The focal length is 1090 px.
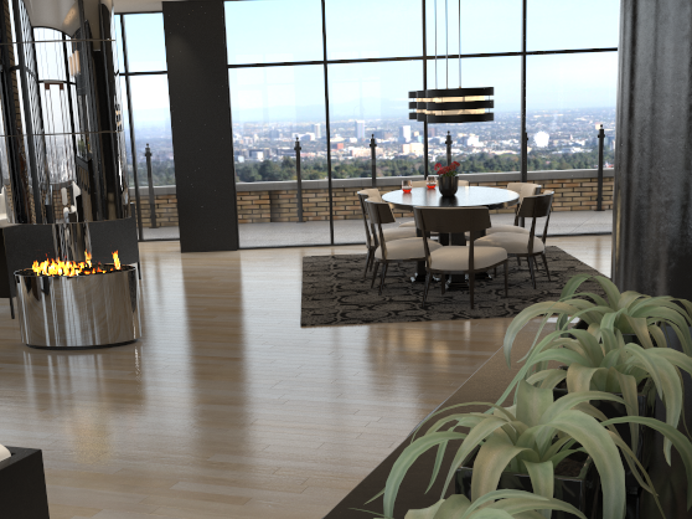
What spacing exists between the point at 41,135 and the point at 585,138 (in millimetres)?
7100

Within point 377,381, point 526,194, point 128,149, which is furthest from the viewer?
point 128,149

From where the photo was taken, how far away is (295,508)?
4.47m

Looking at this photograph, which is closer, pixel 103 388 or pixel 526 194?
pixel 103 388

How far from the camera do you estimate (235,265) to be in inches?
457

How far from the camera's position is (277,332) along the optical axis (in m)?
8.08

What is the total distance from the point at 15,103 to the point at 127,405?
2472mm

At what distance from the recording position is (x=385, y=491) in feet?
4.05

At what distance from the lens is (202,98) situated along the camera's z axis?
12.5 metres

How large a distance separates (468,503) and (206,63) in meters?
11.8

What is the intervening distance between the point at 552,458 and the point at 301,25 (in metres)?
11.6

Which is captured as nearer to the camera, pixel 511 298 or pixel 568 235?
pixel 511 298

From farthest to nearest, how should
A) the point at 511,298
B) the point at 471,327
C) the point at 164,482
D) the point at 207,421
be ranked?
the point at 511,298, the point at 471,327, the point at 207,421, the point at 164,482

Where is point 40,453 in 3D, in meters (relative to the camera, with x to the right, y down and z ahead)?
(-0.83, 0.53, 2.93)

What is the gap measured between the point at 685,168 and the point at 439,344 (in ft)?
13.3

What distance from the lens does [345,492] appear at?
15.2 ft

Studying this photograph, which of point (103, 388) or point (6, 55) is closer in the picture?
point (103, 388)

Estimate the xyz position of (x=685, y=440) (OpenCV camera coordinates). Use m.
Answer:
(0.40, 0.21, 1.29)

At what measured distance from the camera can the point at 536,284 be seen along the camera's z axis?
377 inches

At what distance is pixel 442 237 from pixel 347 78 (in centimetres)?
303

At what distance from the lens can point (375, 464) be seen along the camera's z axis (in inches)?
197

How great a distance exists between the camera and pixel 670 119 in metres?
3.53

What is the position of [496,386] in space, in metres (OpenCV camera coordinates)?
(0.30, 0.25, 2.19)
